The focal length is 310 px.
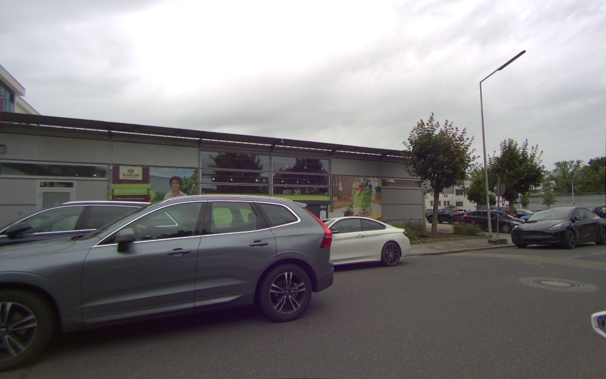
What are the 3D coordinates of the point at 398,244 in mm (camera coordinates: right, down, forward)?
(2592, 1417, 8658)

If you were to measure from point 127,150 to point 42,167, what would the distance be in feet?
10.3

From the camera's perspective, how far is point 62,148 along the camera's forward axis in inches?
509

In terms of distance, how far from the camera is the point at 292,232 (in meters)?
4.36

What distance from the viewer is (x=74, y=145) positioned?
516 inches

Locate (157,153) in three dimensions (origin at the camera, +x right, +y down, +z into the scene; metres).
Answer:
(-6.93, -1.70, 14.52)

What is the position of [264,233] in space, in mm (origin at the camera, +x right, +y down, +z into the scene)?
(-534, 519, 4043)

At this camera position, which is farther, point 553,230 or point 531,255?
point 553,230

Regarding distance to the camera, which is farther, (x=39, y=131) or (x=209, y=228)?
(x=39, y=131)

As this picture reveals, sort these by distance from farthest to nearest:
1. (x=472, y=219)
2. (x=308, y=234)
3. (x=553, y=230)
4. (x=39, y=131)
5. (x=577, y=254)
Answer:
(x=472, y=219) → (x=39, y=131) → (x=553, y=230) → (x=577, y=254) → (x=308, y=234)

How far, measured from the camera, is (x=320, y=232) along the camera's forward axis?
4432 mm

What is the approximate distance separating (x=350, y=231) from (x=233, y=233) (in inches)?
186

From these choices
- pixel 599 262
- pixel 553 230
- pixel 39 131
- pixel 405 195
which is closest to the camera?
pixel 599 262

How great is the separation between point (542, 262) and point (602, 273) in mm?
1413

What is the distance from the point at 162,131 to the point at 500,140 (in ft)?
78.5

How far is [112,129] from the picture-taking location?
1350cm

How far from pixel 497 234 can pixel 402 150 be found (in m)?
7.10

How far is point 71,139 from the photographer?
13083 mm

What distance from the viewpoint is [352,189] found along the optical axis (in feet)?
63.1

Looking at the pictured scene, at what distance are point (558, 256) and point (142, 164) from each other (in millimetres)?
15905

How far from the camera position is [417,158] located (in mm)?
17744

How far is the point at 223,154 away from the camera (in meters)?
19.1
